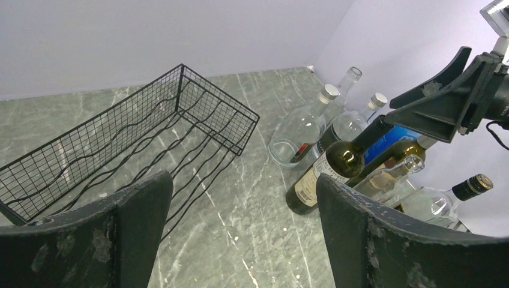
(1) A gripper heading camera-left to come level with the bottle at (340, 162) halts here. Which error is this, stopped short or overshot?
Solution: overshot
(2) Relative to the bottle at (340, 162), does the gripper go toward or away from it when sliding slightly right in the camera's view?
Solution: toward
(3) Would pushing the silver cap at (329, 91) toward the gripper mean moving it rightward in the camera's view?
Solution: no
